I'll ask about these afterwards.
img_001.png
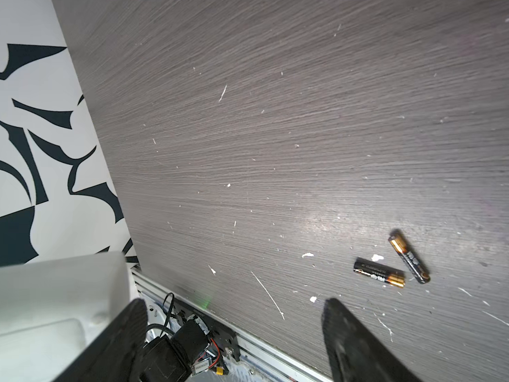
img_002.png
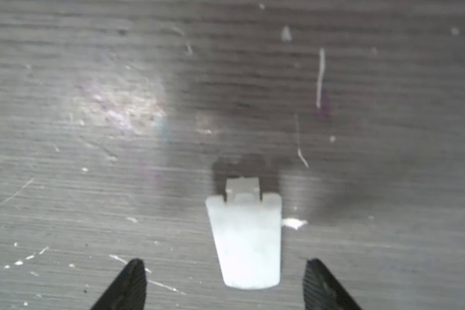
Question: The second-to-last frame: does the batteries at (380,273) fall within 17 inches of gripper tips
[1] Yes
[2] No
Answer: 1

